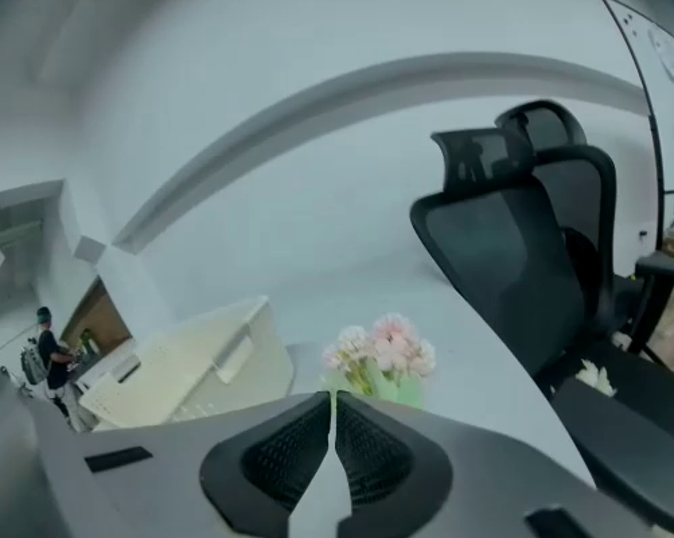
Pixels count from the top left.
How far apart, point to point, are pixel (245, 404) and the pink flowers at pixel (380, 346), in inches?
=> Roughly 7.0 in in a straight line.
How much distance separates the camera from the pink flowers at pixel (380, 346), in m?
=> Close to 0.235 m.
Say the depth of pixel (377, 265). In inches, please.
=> About 30.2 in from the camera.
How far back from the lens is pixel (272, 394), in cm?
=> Close to 24.9 cm.
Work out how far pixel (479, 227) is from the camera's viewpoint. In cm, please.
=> About 43.6 cm from the camera.
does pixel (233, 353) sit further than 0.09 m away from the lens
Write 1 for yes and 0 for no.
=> 1
